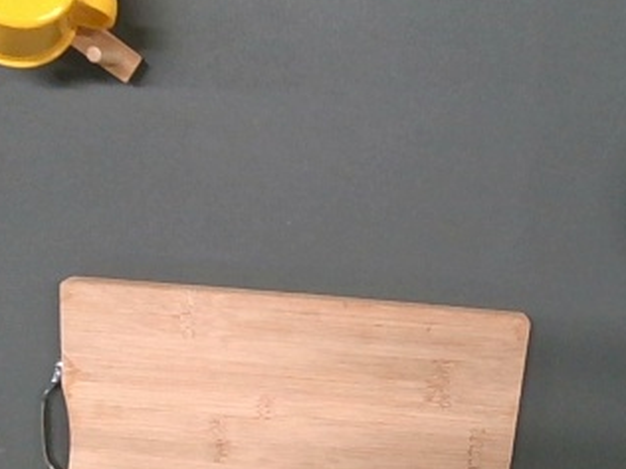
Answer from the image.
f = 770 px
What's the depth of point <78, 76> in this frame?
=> 534 mm
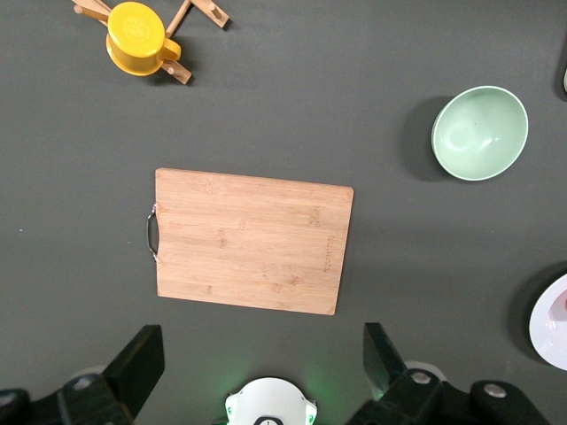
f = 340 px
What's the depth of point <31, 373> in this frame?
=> 708 mm
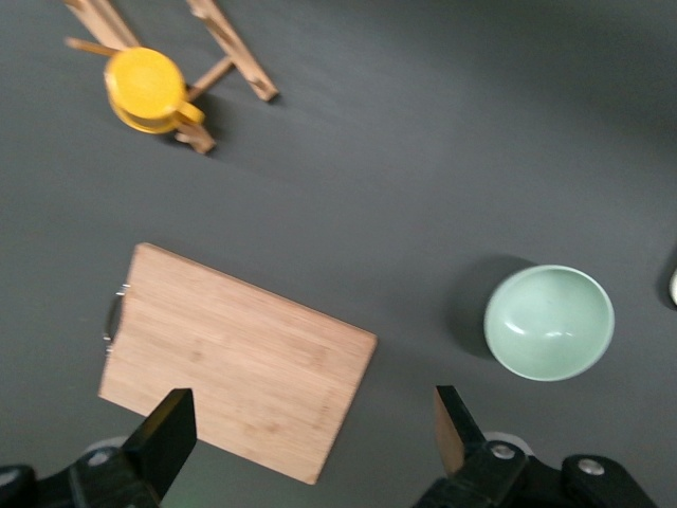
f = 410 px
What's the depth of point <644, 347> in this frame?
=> 493 mm
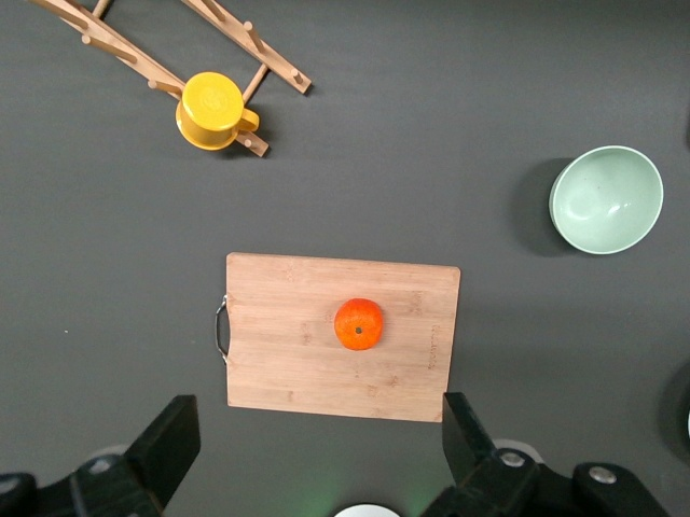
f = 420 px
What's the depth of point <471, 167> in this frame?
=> 565 mm
